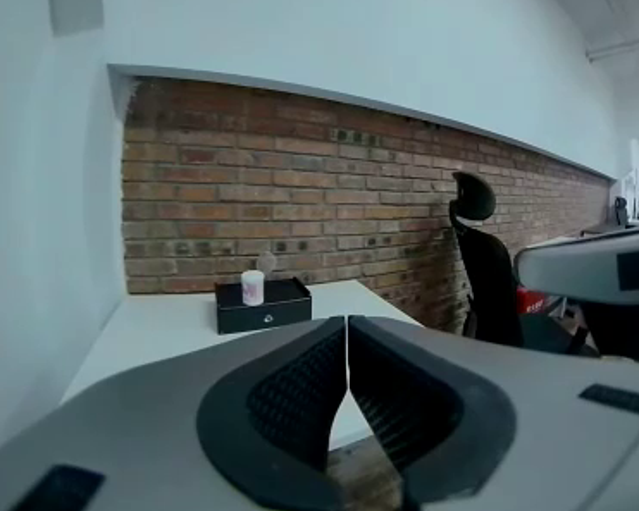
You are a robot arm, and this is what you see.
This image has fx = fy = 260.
Compare the spot at pixel [155, 33] with the spot at pixel [402, 227]: which one is closer to the camera?
the spot at pixel [155, 33]

How far is it from the container at [254, 288] over to the spot at pixel [288, 49]? Answer in cm.
66.7 centimeters

what depth is the spot at pixel [174, 331] at
Answer in cm.
62.1 centimeters

